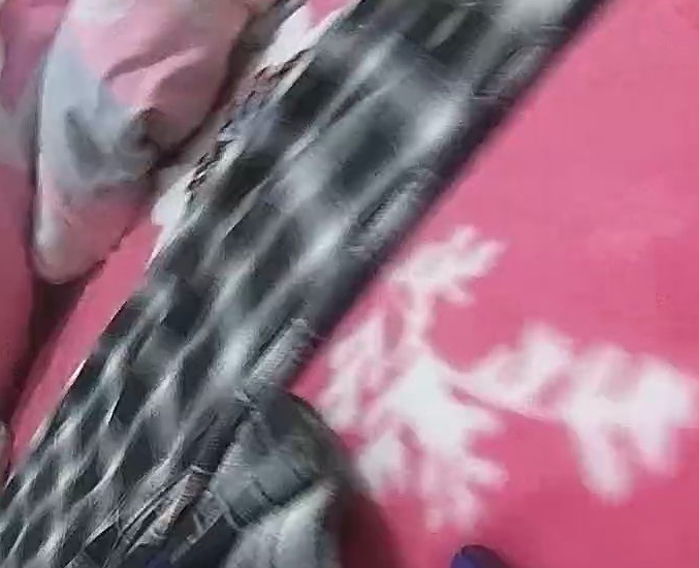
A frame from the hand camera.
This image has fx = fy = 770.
range to the surface at <429, 495> (centimetres) = 17.7
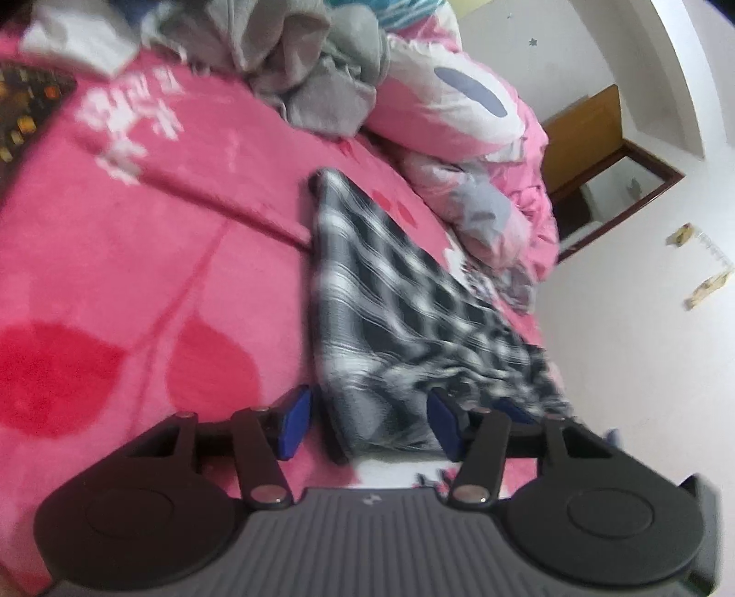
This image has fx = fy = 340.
range to the surface at <282, 159> (centimetres) = 27.9
